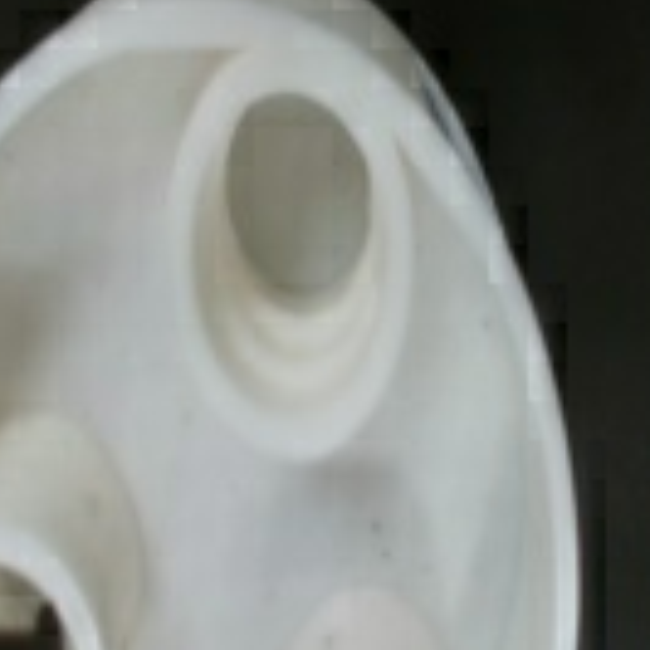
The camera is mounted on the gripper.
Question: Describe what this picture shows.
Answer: It is a blurry close-up of a pale plastic part with a curved raised rim and hollow tube-like sockets, set against a dark background.

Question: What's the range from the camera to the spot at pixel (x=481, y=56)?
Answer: 12.3 centimeters

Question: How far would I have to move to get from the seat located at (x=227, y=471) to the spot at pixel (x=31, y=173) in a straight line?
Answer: 4.0 centimeters

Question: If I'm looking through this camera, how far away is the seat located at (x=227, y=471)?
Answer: 12.8 centimeters

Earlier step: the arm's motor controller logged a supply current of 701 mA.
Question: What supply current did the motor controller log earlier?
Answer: It logged a supply current of 701 mA.

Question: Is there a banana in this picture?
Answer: No, there is no banana in view.

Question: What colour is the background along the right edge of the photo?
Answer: The background there is black or very dark grey.

